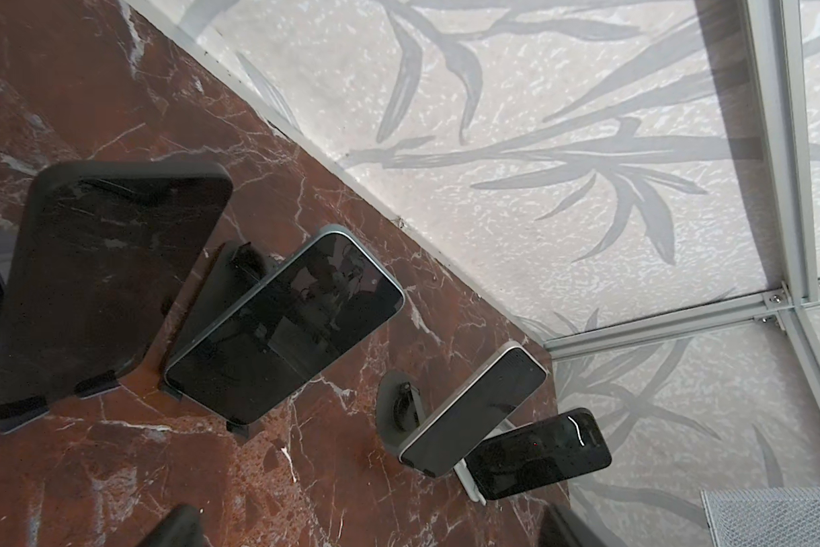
Operator: Which way should the camera pan to push the black phone seen at [556, 448] further from the centre of the view, left or right?
Robot: left
Operator: With the origin at the dark-cased phone seen at [116, 224] and x increasing to the right in the image, is the black phone seen at [556, 448]'s x coordinate positive or negative?
Robot: positive
Operator: With view-space z negative in front of the camera, would the black phone seen at [556, 448] or the dark-cased phone seen at [116, 224] have a z of smaller magnitude? Answer the black phone seen at [556, 448] or the dark-cased phone seen at [116, 224].
Robot: the dark-cased phone
Operator: Tapping the dark-cased phone seen at [116, 224] on its right edge sends it which way, away from the centre or toward the centre of the image?
Robot: away from the centre
